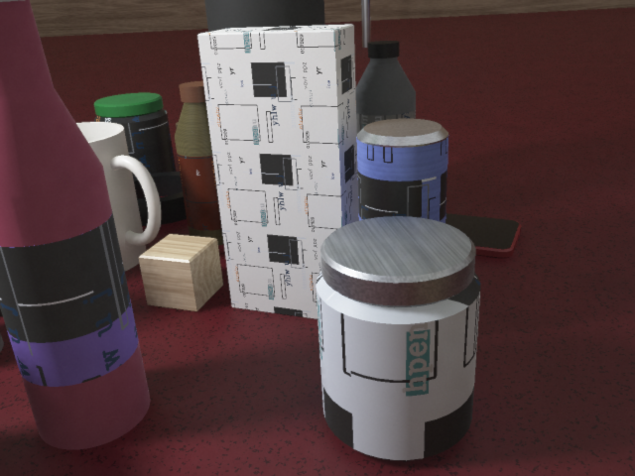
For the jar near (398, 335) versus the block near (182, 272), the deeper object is the block.
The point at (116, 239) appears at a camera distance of thirty centimetres.
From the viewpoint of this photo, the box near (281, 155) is thirty-seven centimetres away.
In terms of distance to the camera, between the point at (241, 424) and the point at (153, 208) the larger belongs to the point at (153, 208).
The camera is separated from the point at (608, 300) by forty-one centimetres.
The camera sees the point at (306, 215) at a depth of thirty-eight centimetres.
